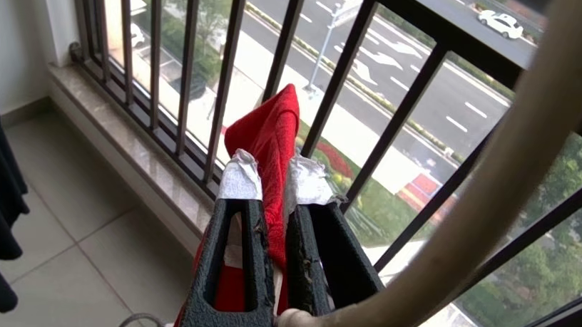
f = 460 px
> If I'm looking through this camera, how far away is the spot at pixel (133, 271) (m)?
Roughly 1.440 metres from the viewpoint.
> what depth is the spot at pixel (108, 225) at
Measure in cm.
It's about 152.1 centimetres away.
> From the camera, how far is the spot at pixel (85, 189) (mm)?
Roughly 1587 millimetres from the viewpoint.
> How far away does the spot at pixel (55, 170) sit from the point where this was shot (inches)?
I'd say 63.1 inches.
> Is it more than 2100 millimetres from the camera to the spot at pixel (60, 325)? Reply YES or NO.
NO
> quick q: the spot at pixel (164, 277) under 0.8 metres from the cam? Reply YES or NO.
NO
